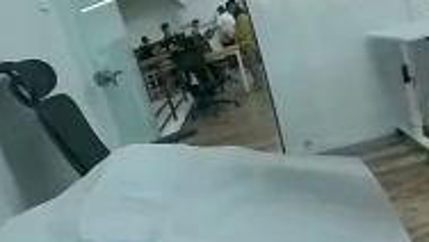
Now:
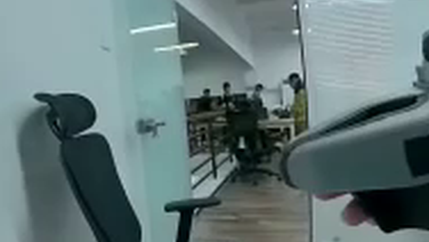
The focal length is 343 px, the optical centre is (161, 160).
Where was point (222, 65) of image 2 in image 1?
[155, 9]
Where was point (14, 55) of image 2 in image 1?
out of view
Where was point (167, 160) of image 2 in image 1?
[132, 108]
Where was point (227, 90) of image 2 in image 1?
[166, 31]
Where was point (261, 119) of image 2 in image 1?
[206, 53]
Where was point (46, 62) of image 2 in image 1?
out of view
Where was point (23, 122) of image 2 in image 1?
out of view
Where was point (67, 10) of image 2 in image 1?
out of view
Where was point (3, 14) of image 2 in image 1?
out of view
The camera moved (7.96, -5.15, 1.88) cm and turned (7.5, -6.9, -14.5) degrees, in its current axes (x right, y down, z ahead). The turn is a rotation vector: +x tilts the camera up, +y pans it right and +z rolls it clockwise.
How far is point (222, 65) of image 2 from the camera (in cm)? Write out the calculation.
In image 1: (155, 9)
Lens distortion: too large to triangulate
Depth by eye ≈ 401.3 cm
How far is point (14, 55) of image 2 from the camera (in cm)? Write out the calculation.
In image 1: out of view, so can't triangulate
Depth by eye ≈ 111.9 cm
